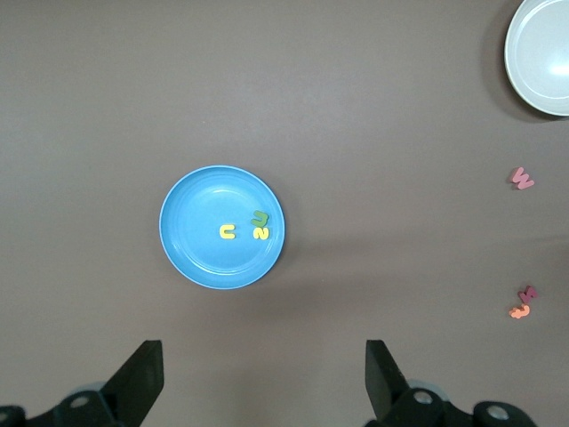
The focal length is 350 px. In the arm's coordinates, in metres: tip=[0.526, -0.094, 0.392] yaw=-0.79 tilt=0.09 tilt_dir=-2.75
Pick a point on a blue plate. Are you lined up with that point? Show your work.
Blue plate: at (222, 218)
Going straight down, the gripper lands at: (289, 212)
Gap right in the picture: about -0.108 m
Gap up in the picture: about -0.005 m
Picture right, in the arm's axes = (cos(yaw), sin(yaw)) = (cos(-0.79), sin(-0.79)) = (0.704, -0.710)
Picture up, in the arm's axes = (-sin(yaw), cos(yaw)) = (0.710, 0.704)
Move = gap right * picture right + gap up * picture up = -0.108 * (0.704, -0.710) + (-0.005) * (0.710, 0.704) = (-0.080, 0.073) m
Target = tip + move = (0.526, -0.094) + (-0.080, 0.073) = (0.446, -0.021) m
Distance to move = sqrt((-0.080)^2 + 0.073^2) = 0.108 m
Lined up (within 0.02 m)? 0.108 >= 0.02, so no
